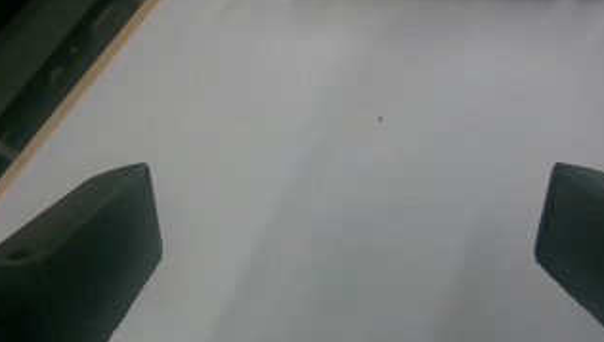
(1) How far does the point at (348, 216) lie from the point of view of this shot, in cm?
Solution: 19.5 cm
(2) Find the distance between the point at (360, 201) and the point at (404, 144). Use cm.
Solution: 3.7 cm
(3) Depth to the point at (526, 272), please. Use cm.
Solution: 15.0 cm
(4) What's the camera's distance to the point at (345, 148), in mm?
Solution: 219 mm
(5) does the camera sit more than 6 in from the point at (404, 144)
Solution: Yes
